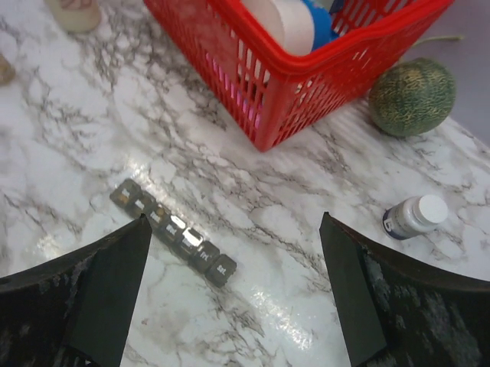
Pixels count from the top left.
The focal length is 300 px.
Please say if the cap at <431, 208> is on the left or right of the tool. Answer in a sentence.
Answer:
The answer is right.
How much lateral travel brings the tool tip in line with the white bottle at <417, 215>? Tell me briefly.
Answer:
Should be 0.226 meters to the right.
What's the along-axis gap between the gripper tips and the cap at <431, 208>? Tell me briefly.
Answer:
The cap at <431, 208>: 0.138 meters.
